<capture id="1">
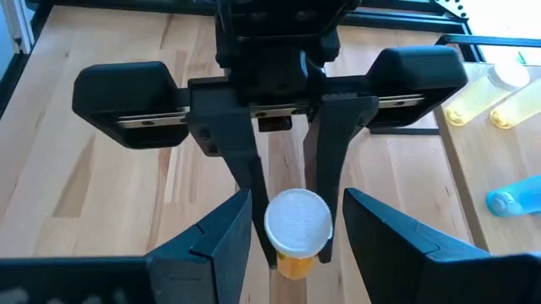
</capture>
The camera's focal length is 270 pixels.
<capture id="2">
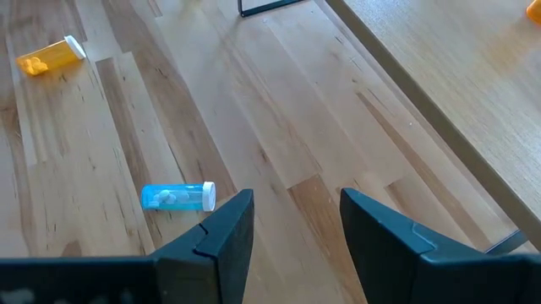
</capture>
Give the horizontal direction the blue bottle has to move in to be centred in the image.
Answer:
right
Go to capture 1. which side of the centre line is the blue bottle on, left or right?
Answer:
right
